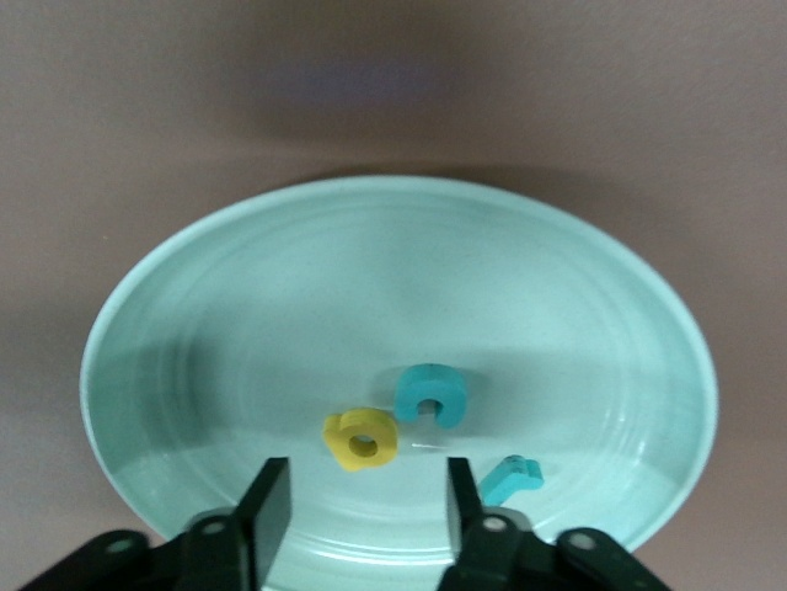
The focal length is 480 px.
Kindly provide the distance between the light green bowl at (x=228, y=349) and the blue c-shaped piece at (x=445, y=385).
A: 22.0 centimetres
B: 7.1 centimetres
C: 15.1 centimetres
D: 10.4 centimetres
B

